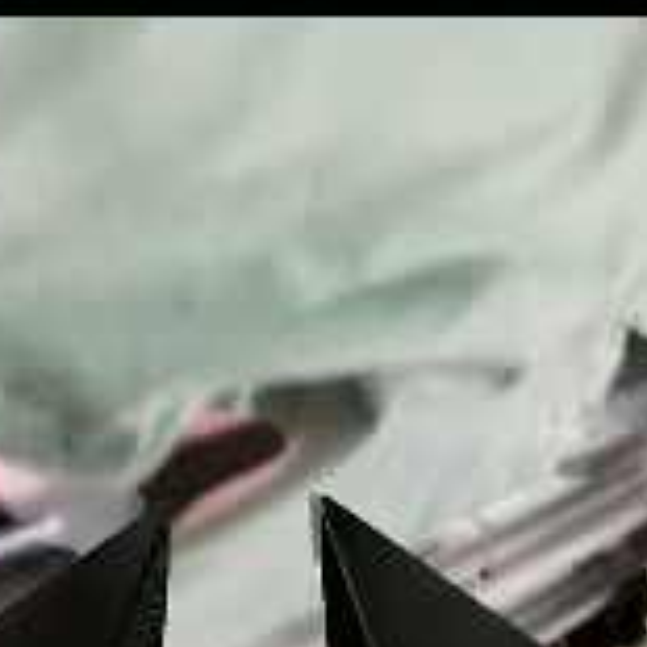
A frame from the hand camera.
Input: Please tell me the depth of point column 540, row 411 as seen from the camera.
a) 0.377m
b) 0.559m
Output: a)
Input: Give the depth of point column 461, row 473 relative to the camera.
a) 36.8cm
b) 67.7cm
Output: a)
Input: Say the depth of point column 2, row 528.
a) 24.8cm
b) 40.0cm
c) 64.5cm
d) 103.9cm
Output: a)
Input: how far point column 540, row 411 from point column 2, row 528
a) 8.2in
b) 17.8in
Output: a)
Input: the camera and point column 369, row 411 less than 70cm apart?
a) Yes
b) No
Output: a)
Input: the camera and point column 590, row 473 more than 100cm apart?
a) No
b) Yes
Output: a)
